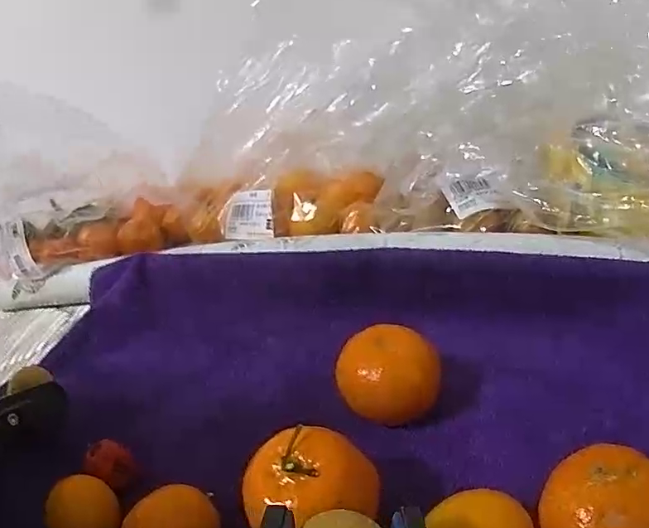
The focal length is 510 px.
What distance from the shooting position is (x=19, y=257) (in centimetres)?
37.6

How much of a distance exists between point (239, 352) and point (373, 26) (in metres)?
0.240

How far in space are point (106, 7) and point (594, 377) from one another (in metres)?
0.476

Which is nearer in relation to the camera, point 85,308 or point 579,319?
point 579,319

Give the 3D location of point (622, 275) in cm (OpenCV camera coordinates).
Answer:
(13.2, -0.2, 20.1)

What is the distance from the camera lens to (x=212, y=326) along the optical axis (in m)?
0.275

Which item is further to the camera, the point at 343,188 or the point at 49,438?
the point at 343,188

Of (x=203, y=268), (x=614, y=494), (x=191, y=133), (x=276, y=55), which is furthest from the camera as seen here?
(x=191, y=133)

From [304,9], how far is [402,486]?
318mm

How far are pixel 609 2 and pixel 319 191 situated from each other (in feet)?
0.796

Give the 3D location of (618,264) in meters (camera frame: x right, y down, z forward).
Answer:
(0.131, -0.006, 0.204)

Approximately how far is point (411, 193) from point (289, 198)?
3.42 inches

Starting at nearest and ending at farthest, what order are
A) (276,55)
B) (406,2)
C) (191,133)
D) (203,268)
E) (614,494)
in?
(614,494) → (203,268) → (406,2) → (276,55) → (191,133)

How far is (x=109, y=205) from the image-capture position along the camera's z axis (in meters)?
0.448

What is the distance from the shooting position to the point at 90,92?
429 mm

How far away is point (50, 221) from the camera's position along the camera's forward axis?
413 millimetres

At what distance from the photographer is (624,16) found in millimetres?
259

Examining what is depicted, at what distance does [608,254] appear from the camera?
213 millimetres

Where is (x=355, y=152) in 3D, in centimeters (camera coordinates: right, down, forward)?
(2.1, -8.0, 35.8)

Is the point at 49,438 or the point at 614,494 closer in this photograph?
the point at 614,494

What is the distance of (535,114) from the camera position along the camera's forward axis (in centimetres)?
28.6

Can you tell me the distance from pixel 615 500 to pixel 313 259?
19.0 cm

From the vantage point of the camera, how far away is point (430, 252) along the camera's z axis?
0.243 metres
